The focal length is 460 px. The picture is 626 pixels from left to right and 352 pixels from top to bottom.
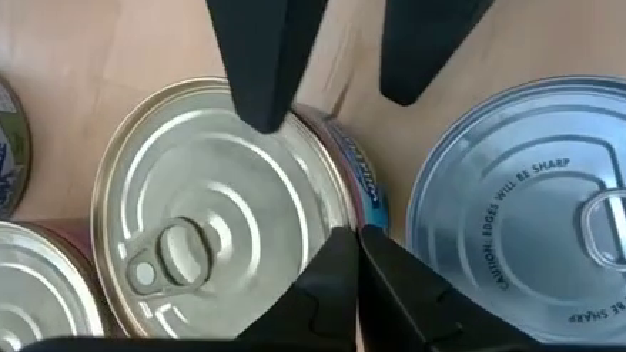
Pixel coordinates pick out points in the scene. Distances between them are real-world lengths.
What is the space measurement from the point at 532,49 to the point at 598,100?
0.033 metres

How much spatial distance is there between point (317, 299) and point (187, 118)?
0.072 m

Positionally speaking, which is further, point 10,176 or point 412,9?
point 10,176

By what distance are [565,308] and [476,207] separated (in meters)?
0.036

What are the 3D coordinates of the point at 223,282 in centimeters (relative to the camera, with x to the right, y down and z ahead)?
(-2.4, 2.8, 12.1)

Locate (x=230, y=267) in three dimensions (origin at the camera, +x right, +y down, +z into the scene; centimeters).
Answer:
(-2.2, 2.4, 12.0)

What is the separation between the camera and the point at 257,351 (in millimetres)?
35

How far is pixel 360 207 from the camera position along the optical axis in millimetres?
114

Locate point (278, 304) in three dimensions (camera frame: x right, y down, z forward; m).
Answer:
(-0.005, 0.019, 0.068)

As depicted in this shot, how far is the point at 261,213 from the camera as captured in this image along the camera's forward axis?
0.117 meters

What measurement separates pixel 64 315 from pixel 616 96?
16.8 cm

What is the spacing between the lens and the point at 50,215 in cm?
18.2

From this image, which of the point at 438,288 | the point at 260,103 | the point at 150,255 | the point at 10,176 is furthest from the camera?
the point at 10,176

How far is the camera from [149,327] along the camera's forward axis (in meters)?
0.129

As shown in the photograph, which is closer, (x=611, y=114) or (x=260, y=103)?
(x=260, y=103)

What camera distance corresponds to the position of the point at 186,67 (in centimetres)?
17.1

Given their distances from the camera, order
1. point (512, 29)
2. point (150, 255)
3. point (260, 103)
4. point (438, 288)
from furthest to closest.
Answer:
point (512, 29)
point (150, 255)
point (260, 103)
point (438, 288)

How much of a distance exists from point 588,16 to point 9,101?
21.2 cm

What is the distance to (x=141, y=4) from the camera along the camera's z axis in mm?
174

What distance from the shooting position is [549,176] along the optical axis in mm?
129

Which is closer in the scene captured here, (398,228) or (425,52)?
(425,52)

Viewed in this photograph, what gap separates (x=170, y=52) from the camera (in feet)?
0.565

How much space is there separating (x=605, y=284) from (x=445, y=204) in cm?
4.7
